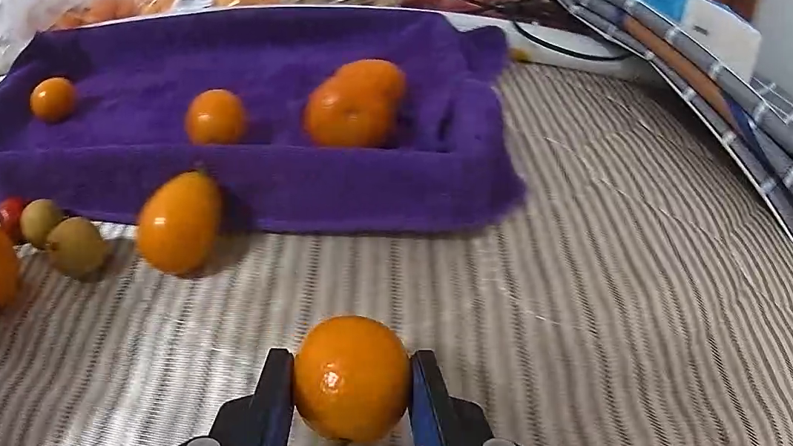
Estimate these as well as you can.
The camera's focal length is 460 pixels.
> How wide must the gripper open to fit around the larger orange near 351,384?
27mm
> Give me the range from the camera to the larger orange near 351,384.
97mm
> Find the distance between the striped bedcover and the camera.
160mm
